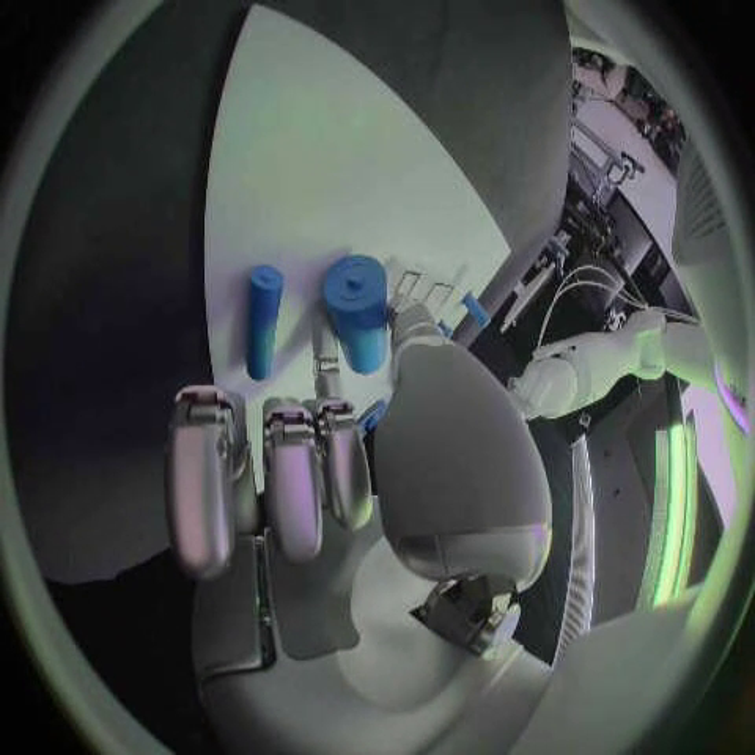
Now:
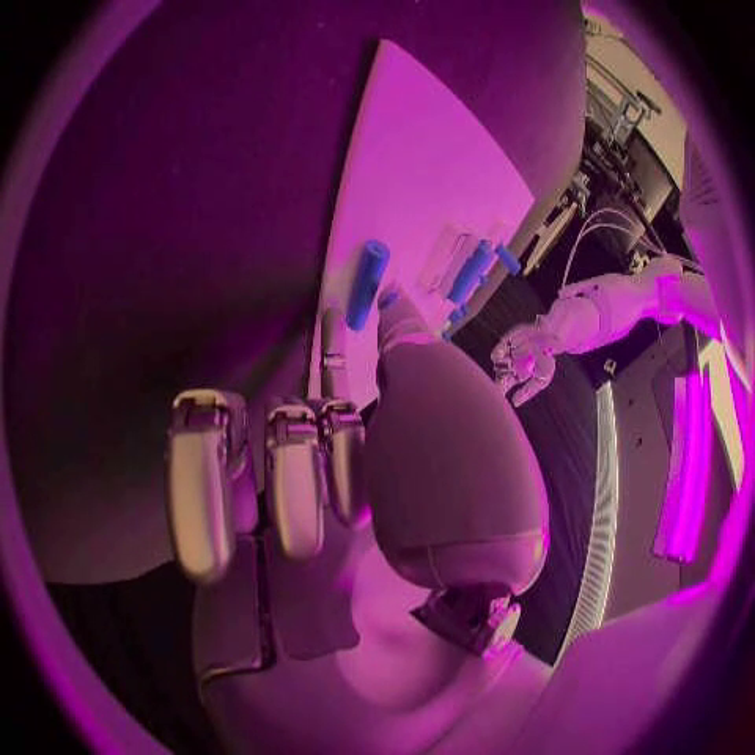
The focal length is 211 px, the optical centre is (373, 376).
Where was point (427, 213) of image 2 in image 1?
[358, 242]
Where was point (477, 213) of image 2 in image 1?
[437, 253]
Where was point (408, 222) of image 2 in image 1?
[328, 251]
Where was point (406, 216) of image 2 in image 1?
[324, 243]
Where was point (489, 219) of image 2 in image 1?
[455, 264]
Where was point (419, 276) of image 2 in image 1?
hidden
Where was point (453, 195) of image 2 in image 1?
[399, 224]
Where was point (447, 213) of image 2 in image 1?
[391, 246]
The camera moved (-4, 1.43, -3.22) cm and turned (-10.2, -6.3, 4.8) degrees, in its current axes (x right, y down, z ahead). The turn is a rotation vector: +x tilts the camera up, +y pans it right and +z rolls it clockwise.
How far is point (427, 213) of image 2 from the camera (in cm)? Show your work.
In image 1: (358, 242)
Lens distortion: too large to triangulate
Estimated depth ≈ 12.8 cm
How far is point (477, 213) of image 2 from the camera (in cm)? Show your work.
In image 1: (437, 253)
Lens distortion: too large to triangulate
Estimated depth ≈ 16.9 cm
